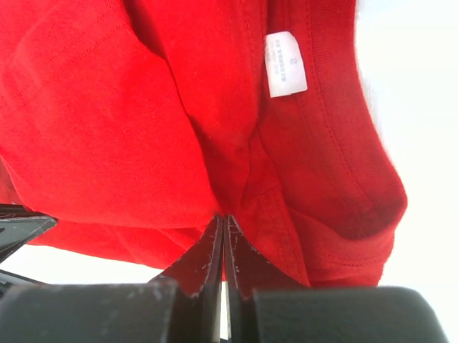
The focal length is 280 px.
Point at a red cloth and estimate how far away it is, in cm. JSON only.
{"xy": [144, 128], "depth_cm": 15.9}
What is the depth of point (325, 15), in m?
0.101
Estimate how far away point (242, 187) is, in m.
0.164
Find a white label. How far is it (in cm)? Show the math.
Position in the image: (287, 78)
Endpoints: (279, 32), (289, 94)
Apparent span = sqrt((289 - 279)^2 + (94 - 32)^2) = 63 px
True span: about 2.5 cm
Distance = focal length * true span / apparent span = 280 * 2.5 / 63 = 11.1 cm
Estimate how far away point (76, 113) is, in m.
0.168
